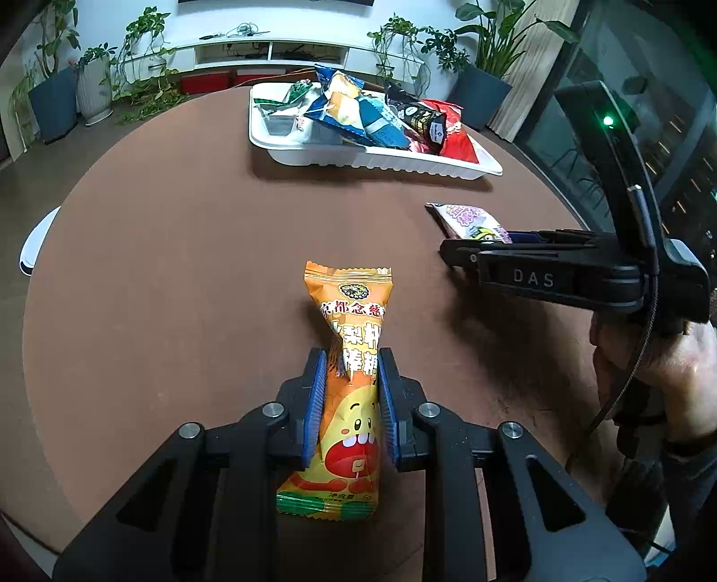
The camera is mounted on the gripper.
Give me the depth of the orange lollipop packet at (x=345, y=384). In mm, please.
Around 99 mm
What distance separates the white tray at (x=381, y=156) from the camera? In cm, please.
Around 22.8 cm
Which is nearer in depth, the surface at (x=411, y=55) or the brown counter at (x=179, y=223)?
The brown counter at (x=179, y=223)
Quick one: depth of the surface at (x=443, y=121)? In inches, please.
Around 9.5 in
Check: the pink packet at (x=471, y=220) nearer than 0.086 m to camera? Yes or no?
No
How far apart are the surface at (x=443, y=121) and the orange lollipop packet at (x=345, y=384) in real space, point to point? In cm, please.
Around 27.4 cm
